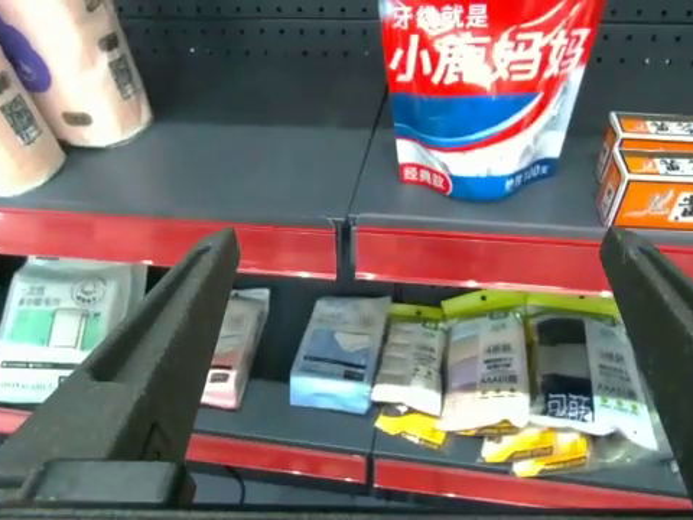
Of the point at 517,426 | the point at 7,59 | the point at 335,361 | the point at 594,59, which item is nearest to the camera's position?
the point at 7,59

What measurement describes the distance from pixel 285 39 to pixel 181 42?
133 millimetres

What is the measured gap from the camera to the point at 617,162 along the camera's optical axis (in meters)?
0.313

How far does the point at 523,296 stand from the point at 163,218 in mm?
534

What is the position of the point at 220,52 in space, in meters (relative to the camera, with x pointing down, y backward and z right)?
(-0.255, -0.601, -0.156)

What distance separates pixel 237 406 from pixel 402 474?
0.839 ft

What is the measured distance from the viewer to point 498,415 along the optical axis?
1.993ft

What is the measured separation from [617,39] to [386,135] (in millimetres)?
286

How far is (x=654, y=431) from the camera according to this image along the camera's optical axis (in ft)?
1.840

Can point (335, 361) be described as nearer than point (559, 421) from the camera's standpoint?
No

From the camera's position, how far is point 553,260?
32.8 centimetres

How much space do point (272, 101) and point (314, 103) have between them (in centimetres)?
4.6

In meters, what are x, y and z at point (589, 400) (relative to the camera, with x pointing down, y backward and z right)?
(0.172, -0.572, 0.296)

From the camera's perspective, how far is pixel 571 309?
27.11 inches

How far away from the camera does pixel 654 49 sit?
0.502 m

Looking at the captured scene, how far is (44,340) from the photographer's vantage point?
2.415 ft

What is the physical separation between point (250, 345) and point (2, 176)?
0.431m

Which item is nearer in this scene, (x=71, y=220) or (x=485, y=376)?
(x=71, y=220)

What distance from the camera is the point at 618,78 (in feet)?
1.660

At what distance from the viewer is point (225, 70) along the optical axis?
58.9 cm

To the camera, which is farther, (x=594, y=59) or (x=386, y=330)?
(x=386, y=330)

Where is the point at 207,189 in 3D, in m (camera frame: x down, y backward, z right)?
(-0.058, -0.407, -0.116)

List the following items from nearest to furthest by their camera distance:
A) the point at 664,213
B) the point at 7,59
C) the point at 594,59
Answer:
the point at 664,213
the point at 7,59
the point at 594,59
